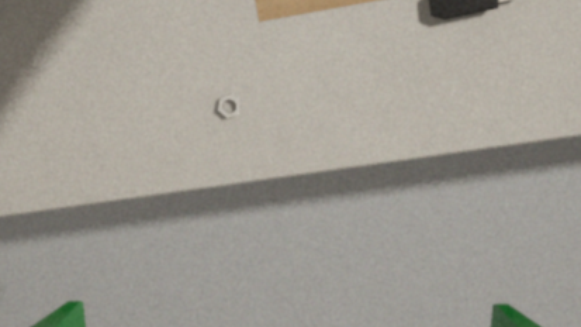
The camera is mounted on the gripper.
Of the nut located at (230, 97) and the spot at pixel (221, 234), the one in front from the camera's view is the nut located at (230, 97).
Looking through the camera, the spot at pixel (367, 199) is about 1.180m away.
The scene depth at the spot at pixel (237, 134) is 0.414m.
